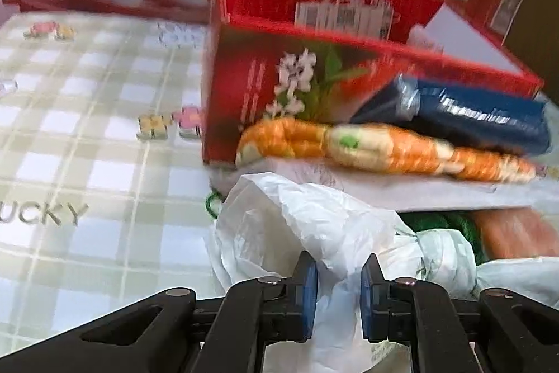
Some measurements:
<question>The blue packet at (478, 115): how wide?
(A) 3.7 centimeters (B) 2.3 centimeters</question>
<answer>A</answer>
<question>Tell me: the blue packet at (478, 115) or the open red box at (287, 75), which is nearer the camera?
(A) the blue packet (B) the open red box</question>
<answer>A</answer>
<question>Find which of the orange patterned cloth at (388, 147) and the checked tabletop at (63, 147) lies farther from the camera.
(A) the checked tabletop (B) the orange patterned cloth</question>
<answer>A</answer>
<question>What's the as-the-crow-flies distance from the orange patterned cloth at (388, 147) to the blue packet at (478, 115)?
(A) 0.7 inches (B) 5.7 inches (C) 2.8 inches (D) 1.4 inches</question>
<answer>C</answer>
